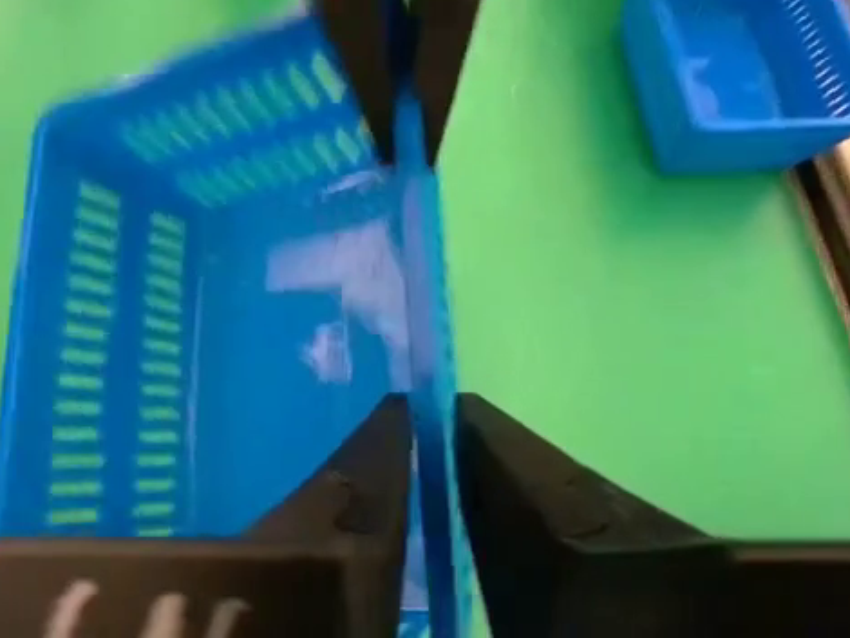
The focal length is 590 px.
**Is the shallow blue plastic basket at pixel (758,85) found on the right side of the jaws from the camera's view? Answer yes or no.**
yes

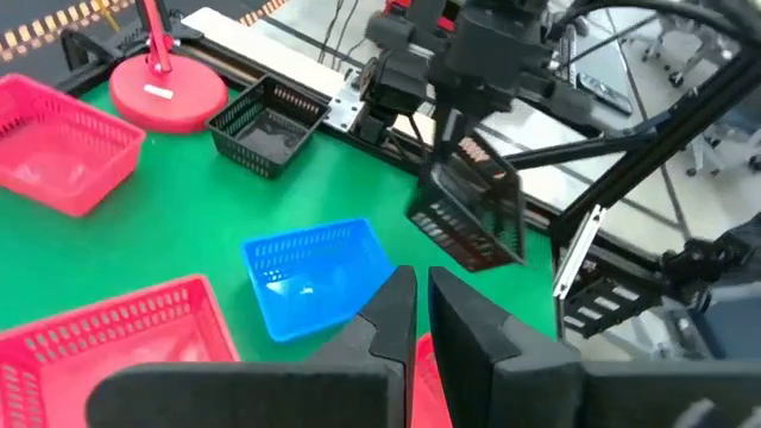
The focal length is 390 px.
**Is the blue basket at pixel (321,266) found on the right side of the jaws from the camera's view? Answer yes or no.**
no

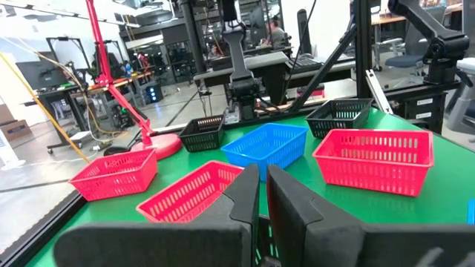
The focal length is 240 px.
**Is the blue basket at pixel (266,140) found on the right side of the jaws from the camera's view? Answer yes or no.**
yes

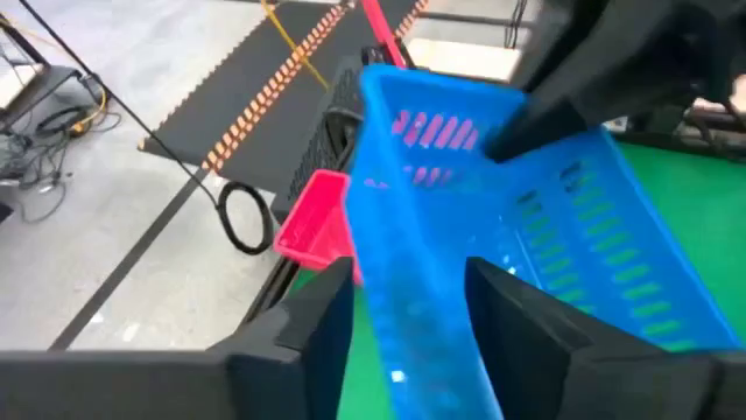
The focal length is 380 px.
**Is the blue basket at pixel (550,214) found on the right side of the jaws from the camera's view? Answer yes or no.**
yes

